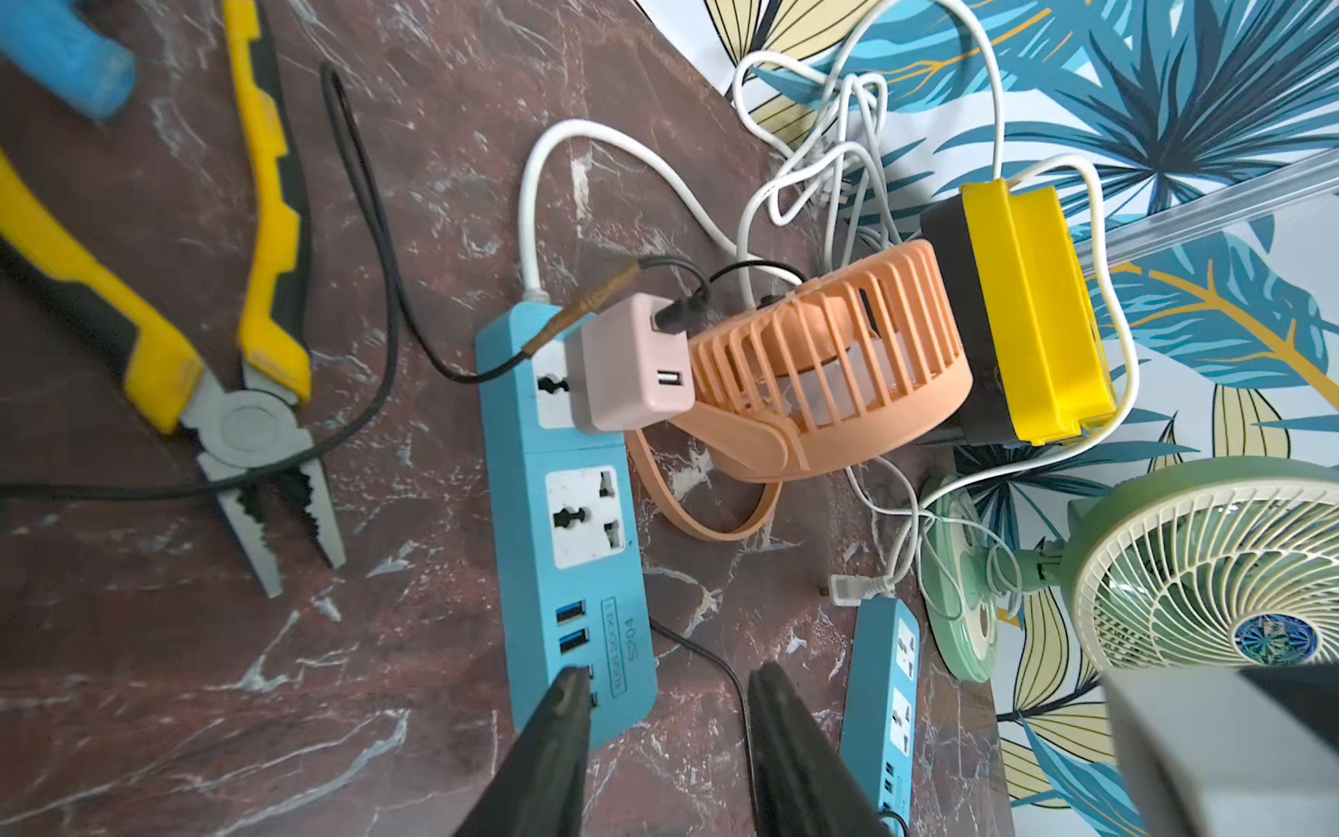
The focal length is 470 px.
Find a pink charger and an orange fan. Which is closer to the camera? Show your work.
Pink charger: at (629, 371), depth ≈ 16.4 cm
Orange fan: at (835, 353), depth ≈ 19.4 cm
Comparison: 16.4 < 19.4
Closer: pink charger
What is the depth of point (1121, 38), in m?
0.40
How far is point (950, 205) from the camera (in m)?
0.34
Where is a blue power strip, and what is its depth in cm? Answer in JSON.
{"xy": [566, 507], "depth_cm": 18.2}
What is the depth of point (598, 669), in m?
0.18
